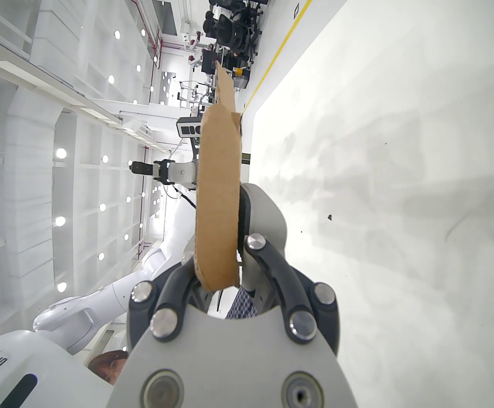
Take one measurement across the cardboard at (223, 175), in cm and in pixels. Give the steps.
Actual span: about 2.1 cm
Endpoints: (197, 175), (240, 176)
Span in the image = sqrt((240 - 197)^2 + (176 - 175)^2) = 43 px
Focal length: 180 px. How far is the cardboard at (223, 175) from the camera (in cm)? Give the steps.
Distance from the camera = focal length * actual span / span in the image = 180 * 2.1 / 43 = 8.8 cm
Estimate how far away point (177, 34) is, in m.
5.677
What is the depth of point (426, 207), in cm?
13.8
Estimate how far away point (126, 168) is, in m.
5.851
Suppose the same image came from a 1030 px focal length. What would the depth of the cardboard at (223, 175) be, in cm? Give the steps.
Distance from the camera = focal length * actual span / span in the image = 1030 * 2.1 / 43 = 50.3 cm
